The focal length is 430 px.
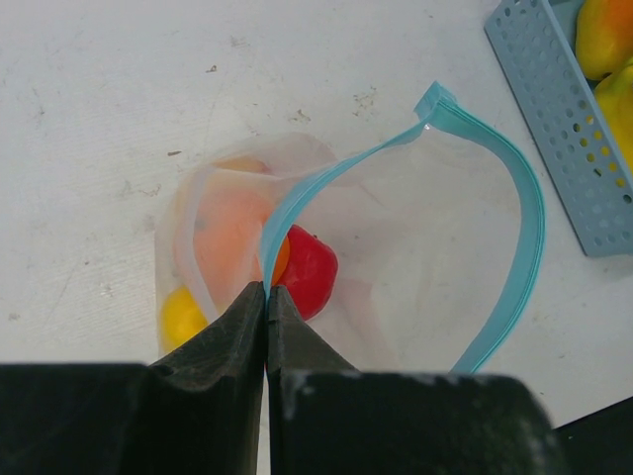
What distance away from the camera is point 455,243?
42.1 centimetres

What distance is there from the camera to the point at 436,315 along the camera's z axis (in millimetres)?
404

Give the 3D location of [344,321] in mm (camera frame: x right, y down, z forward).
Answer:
(25, 75, 386)

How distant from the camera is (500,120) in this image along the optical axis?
1.495 ft

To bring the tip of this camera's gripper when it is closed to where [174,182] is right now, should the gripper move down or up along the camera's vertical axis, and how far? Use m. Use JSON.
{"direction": "up", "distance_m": 0.069}

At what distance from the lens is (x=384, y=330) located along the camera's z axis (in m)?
0.392

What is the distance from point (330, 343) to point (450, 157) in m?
0.218

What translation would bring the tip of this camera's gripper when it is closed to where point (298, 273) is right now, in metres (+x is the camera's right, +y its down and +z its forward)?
(0.003, 0.007, 0.159)

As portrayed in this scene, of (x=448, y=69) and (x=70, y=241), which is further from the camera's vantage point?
(x=448, y=69)

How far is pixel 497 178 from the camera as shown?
44.2 centimetres

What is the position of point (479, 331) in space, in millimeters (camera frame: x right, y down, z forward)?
(150, 87, 407)

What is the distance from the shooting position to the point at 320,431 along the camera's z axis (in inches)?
1.17

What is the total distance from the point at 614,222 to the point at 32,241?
1.669 ft

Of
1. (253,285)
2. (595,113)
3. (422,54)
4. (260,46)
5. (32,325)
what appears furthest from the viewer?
(422,54)

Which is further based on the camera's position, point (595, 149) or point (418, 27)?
point (418, 27)

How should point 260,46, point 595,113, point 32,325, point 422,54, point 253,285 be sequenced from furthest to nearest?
point 422,54
point 260,46
point 595,113
point 32,325
point 253,285

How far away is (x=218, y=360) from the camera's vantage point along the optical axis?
79 mm

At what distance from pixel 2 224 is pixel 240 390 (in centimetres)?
37.3

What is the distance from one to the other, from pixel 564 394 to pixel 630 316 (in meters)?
0.108

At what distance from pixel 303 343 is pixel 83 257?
12.99 inches

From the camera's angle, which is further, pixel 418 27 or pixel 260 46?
pixel 418 27

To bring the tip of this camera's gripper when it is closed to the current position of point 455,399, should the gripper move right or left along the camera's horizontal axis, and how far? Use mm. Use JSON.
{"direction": "right", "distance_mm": 27}

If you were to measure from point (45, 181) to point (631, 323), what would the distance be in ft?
1.866

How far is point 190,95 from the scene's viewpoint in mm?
398

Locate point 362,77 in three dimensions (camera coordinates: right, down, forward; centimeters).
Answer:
(4.5, -16.0, 43.5)

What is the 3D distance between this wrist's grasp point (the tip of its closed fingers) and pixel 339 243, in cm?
25.4

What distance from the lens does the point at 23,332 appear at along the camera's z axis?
333mm
